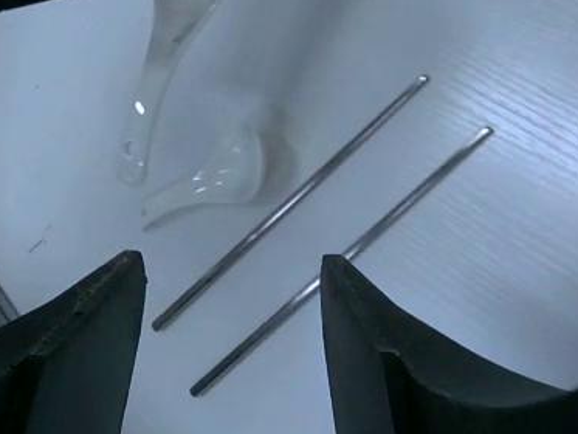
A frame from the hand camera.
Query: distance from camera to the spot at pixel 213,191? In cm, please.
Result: It's about 37.0 centimeters away.
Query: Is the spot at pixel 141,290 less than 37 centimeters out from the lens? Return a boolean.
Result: True
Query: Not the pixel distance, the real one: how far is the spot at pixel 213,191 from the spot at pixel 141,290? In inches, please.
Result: About 8.9 inches apart.
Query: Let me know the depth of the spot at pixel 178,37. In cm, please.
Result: The camera is 27.7 centimeters from the spot at pixel 178,37.
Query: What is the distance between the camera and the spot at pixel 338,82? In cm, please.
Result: The depth is 31.6 centimeters.
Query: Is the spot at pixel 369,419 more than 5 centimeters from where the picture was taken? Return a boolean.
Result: True
